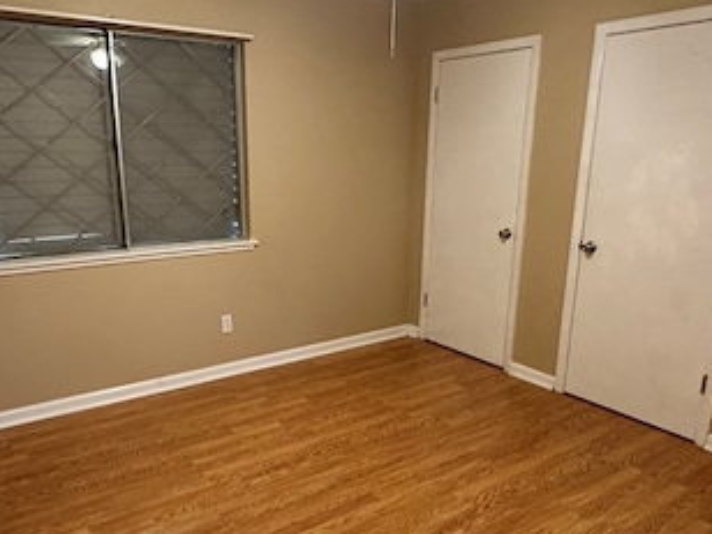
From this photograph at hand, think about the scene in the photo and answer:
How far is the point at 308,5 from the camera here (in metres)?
3.62

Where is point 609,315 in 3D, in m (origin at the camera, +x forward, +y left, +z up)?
(3.26, -1.36, -0.28)

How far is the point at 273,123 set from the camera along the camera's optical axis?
359 cm

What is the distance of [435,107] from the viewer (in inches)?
161

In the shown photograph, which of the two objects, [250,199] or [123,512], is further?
[250,199]

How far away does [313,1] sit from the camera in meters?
3.64

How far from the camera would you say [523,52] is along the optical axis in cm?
351

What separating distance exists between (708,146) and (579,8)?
3.31ft

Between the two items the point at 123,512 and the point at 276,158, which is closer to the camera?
the point at 123,512

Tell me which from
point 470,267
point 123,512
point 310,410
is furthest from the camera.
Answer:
point 470,267

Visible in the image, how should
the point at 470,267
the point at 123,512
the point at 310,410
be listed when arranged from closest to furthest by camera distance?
1. the point at 123,512
2. the point at 310,410
3. the point at 470,267

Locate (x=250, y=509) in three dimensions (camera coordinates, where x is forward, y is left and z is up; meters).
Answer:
(2.29, 0.43, -0.99)

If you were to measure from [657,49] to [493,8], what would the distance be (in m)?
1.05

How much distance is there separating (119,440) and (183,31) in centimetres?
216

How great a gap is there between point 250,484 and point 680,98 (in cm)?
264

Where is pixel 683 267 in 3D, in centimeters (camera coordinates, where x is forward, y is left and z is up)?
(293, -156, -2)

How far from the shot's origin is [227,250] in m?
3.54

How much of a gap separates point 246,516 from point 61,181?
1.99 meters

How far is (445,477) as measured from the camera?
8.45ft

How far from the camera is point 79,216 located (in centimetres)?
313

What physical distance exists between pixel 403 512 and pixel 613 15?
2.60 metres

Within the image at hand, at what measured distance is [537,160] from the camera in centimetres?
351

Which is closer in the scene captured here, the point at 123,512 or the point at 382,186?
the point at 123,512
